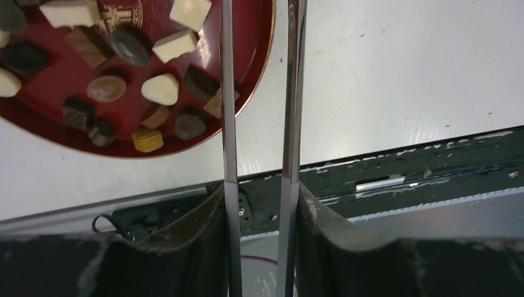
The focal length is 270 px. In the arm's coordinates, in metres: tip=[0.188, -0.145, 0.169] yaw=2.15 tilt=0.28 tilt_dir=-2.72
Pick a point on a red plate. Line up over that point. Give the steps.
Red plate: at (33, 111)
Going straight down, the gripper lands at: (257, 90)
Gap right in the image ~ -0.234 m
Gap up in the image ~ -0.024 m
Image right, in the arm's axes = (cos(yaw), sin(yaw)) = (cos(2.15), sin(2.15)) = (-0.547, 0.837)
Image up, in the arm's axes = (-sin(yaw), cos(yaw)) = (-0.837, -0.547)
Move = gap right * image right + gap up * image up = -0.234 * (-0.547, 0.837) + (-0.024) * (-0.837, -0.547) = (0.148, -0.183) m
Target = tip + move = (0.188, -0.145) + (0.148, -0.183) = (0.336, -0.328) m
Length of the move = sqrt(0.148**2 + (-0.183)**2) = 0.235 m
Lined up to begin with (within 0.02 m)? 0.235 >= 0.02, so no
